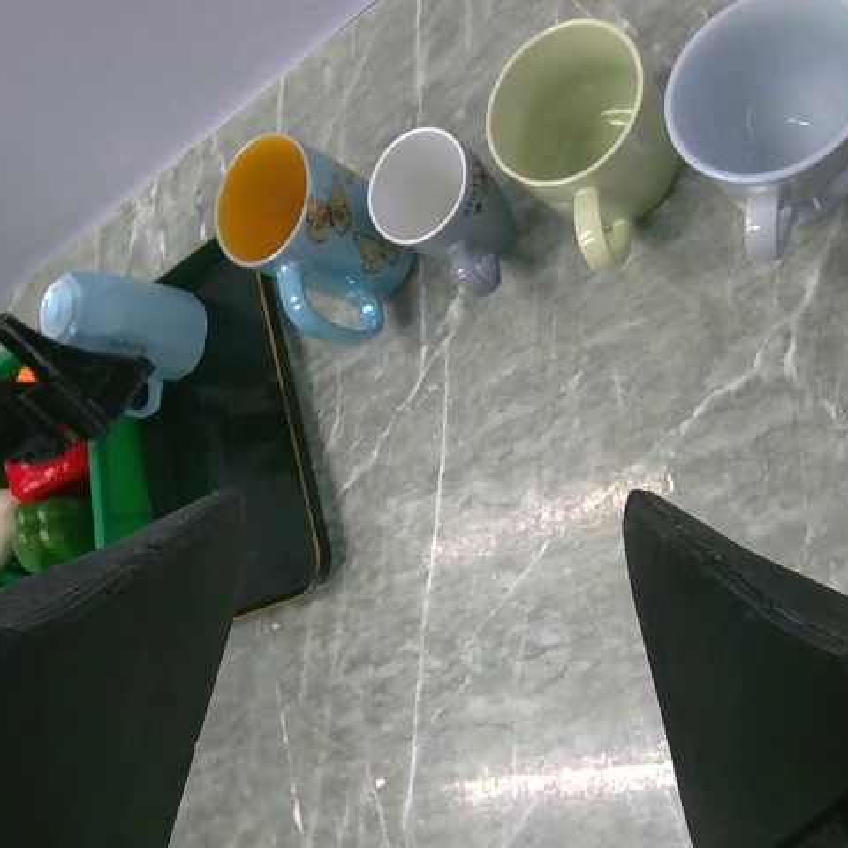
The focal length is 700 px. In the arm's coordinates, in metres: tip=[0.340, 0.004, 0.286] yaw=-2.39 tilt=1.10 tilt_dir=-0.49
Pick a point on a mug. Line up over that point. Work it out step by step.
Mug: pixel (772, 87)
Where the gripper would land: (726, 511)
Offset right in the picture ≈ 0.044 m
Offset up in the picture ≈ 0.201 m
Picture right, in the arm's axes = (cos(yaw), sin(yaw)) = (cos(-2.39), sin(-2.39)) = (-0.731, -0.683)
Picture up, in the arm's axes = (-sin(yaw), cos(yaw)) = (0.683, -0.731)
Move = offset right × picture right + offset up × picture up = 0.044 × (-0.731, -0.683) + 0.201 × (0.683, -0.731) = (0.105, -0.177) m
New position = tip + move = (0.340, 0.004) + (0.105, -0.177) = (0.445, -0.173) m
Length of the move = √(0.105² + (-0.177)²) = 0.206 m
Lined up already (within 0.02 m)? 0.206 ≥ 0.02, so no
